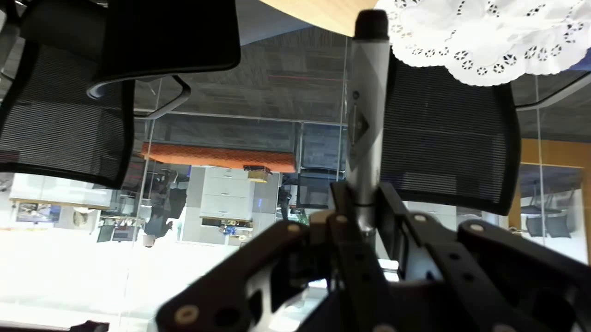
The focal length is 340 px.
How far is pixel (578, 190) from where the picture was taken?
The camera sees pixel (578, 190) at a depth of 3.69 meters.
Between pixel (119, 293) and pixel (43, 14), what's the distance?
The 3D distance between pixel (119, 293) and pixel (43, 14) comes to 4.44 meters.
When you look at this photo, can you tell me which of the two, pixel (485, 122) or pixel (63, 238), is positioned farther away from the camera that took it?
Looking at pixel (485, 122) and pixel (63, 238), the one further back is pixel (63, 238).
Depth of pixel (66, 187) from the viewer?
Pixel (66, 187) has a depth from the camera of 4.33 meters.
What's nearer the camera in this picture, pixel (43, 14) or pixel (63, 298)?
Pixel (43, 14) and pixel (63, 298) differ in depth, and the closer of them is pixel (43, 14).
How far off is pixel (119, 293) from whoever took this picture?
Looking through the camera, pixel (119, 293) is about 4.55 meters away.
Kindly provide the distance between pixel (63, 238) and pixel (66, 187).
The 3D distance between pixel (63, 238) and pixel (66, 187) comes to 0.68 meters.
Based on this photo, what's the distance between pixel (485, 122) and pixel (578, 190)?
The vector from pixel (485, 122) to pixel (578, 190) has a length of 3.57 meters.
